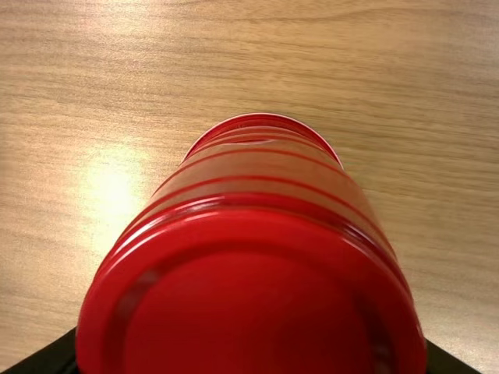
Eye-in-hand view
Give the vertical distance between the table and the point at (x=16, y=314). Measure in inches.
about 0.0 inches

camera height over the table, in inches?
about 6.2 inches

